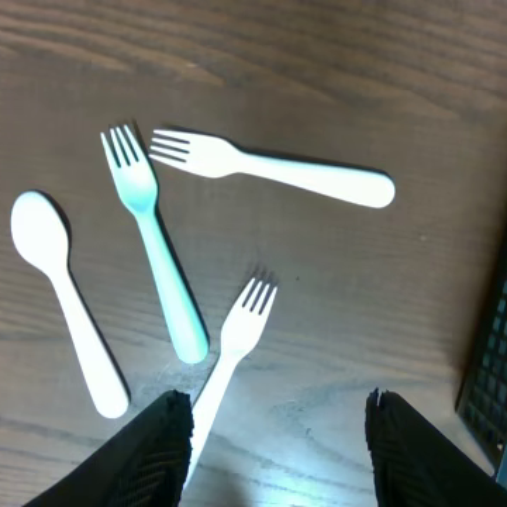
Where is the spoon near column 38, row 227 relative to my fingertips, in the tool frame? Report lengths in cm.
Left 16 centimeters / down 4 centimeters / forward 20 centimeters.

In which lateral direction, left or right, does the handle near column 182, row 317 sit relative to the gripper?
Left.

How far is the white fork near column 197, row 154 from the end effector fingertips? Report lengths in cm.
23 centimeters.

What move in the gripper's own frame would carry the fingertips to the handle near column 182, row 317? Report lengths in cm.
Left 6 centimeters / down 10 centimeters / forward 18 centimeters.

